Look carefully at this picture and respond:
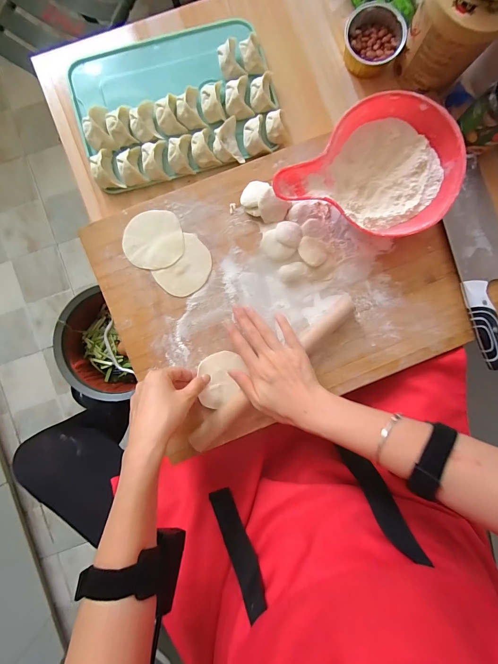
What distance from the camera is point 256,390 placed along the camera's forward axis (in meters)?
0.375

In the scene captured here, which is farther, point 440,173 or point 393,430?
point 440,173

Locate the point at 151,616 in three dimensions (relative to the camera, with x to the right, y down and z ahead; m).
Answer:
(-0.086, 0.252, 0.273)

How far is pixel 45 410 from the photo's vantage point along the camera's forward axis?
36.88 inches

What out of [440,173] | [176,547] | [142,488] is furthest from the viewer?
[440,173]

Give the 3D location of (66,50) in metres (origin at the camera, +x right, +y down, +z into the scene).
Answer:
(-0.266, -0.411, 0.449)

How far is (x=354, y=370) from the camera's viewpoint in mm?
426

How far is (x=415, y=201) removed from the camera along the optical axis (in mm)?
407

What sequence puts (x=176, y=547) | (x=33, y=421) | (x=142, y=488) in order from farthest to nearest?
(x=33, y=421) > (x=176, y=547) > (x=142, y=488)

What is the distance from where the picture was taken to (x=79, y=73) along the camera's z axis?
442 millimetres

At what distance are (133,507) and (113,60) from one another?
59.2cm

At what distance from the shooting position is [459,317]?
43.4 cm

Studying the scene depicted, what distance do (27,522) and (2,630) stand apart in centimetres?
33.5

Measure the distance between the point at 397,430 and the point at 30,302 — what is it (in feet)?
3.598

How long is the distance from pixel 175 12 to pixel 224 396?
56.6cm

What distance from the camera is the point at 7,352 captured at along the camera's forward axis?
3.247 ft

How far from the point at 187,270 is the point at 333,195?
0.213 m

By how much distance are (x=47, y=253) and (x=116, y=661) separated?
1058mm

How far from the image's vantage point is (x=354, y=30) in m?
0.438

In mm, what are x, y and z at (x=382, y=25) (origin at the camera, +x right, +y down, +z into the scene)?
(189, -433, 435)

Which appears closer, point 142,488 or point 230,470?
point 142,488

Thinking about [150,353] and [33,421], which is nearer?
[150,353]

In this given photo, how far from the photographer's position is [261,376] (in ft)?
1.233
